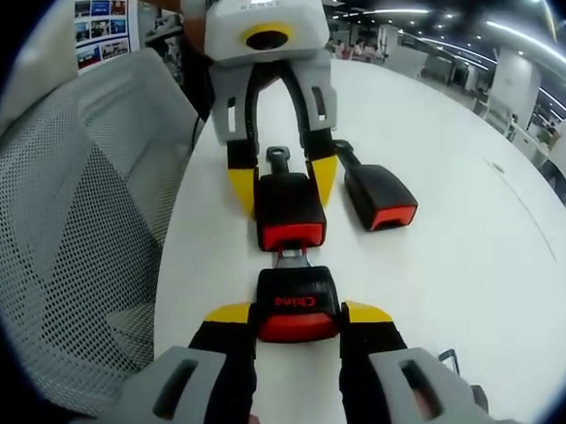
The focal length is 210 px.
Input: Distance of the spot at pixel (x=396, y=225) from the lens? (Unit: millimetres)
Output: Maybe 171 millimetres.
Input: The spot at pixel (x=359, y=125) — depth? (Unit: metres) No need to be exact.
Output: Estimated at 0.32 metres.
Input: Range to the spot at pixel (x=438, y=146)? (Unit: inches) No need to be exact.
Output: Roughly 12 inches.
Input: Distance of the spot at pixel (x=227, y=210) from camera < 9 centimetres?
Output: no
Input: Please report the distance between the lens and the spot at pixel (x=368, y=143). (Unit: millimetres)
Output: Looks like 282 millimetres.
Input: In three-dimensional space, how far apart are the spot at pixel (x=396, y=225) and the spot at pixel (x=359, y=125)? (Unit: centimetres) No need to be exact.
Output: Approximately 23 centimetres.
